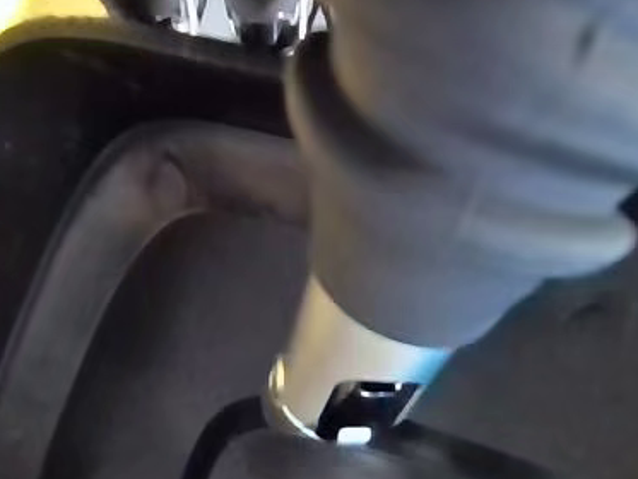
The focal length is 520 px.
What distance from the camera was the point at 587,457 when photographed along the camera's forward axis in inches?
5.53

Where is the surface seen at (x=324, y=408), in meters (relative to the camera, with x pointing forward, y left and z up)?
(0.133, -0.001, -0.044)

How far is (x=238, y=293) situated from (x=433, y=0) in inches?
5.80

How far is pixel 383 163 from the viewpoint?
75 mm

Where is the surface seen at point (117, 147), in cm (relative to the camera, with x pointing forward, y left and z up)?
(24.1, 8.9, 4.0)

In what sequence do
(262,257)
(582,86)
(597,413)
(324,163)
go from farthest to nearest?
(262,257)
(597,413)
(324,163)
(582,86)

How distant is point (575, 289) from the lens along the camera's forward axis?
0.473 ft

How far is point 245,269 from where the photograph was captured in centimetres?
20.2

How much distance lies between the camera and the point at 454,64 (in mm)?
66

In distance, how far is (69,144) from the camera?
234 millimetres

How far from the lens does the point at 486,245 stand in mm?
79

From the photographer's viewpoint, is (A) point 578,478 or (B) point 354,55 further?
(A) point 578,478

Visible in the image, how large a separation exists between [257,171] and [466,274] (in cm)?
11.4

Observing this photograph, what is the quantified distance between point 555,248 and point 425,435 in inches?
3.98

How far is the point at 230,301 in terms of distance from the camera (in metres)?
0.202

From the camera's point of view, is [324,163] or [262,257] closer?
[324,163]

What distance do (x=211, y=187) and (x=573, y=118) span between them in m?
0.175

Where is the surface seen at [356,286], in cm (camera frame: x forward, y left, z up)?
(9.5, -0.7, -0.9)

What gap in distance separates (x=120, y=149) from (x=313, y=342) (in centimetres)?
16.4

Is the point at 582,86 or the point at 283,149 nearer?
the point at 582,86

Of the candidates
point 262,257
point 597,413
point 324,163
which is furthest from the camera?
point 262,257

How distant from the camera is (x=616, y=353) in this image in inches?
5.47
